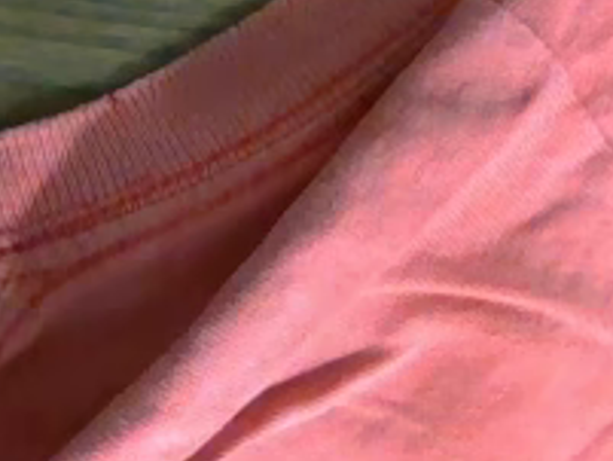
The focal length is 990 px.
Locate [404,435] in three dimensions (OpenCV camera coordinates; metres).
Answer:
(0.016, 0.035, 0.169)

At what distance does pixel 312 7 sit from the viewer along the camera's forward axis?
153 mm

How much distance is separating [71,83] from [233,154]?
1.06 inches

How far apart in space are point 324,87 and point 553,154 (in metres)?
0.039

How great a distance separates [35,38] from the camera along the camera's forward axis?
14.7cm

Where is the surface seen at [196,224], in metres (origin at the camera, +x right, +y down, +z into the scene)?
(-0.017, -0.001, 0.155)

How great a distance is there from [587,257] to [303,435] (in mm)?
56

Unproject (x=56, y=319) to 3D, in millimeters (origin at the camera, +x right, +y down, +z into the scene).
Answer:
(-40, 14, 154)

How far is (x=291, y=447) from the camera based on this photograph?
166 mm

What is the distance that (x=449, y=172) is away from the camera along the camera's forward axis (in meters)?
0.160

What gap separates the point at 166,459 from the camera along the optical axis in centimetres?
15.9

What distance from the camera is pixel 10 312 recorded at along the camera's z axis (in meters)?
0.153

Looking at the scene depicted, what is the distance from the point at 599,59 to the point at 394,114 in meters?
0.034

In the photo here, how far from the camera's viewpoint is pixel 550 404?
0.566 feet

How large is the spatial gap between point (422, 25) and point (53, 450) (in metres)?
0.089

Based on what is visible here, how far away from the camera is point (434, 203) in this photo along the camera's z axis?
0.527ft

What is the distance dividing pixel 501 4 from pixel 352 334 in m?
0.057

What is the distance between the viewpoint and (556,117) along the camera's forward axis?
0.162 metres
